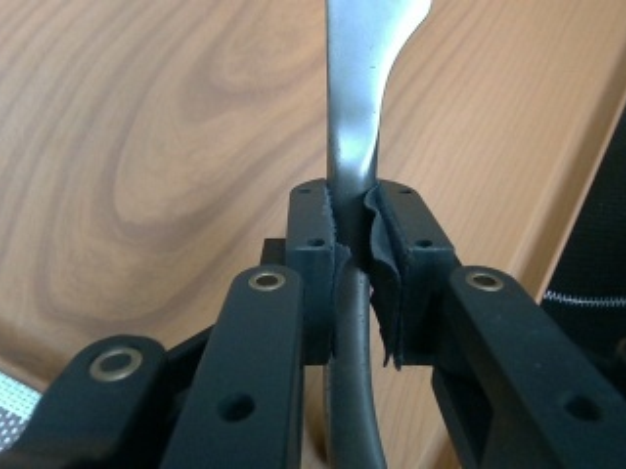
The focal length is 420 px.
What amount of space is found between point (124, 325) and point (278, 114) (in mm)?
86

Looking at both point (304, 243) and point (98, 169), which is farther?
point (98, 169)

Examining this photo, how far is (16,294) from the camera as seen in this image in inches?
4.65

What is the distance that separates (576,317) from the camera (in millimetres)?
204

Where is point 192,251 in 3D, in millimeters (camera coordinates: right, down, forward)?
(-38, 5, 136)

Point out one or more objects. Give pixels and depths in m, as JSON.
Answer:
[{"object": "knife", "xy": [355, 127], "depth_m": 0.098}]

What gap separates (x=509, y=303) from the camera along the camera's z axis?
68 millimetres

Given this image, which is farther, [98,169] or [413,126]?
[413,126]

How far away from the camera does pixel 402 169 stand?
166 mm

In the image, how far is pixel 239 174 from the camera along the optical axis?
0.144 metres

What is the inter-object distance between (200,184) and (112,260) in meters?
0.036

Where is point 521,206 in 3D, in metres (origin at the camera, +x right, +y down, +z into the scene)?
(0.092, -0.013, 0.185)

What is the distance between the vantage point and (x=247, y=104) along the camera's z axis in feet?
0.484

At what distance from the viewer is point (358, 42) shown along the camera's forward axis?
90 mm

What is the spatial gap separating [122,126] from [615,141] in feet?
0.802

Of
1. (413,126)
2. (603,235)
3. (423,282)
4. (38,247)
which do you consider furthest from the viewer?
(603,235)

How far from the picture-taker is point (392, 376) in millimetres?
155

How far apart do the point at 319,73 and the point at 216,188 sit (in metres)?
0.060
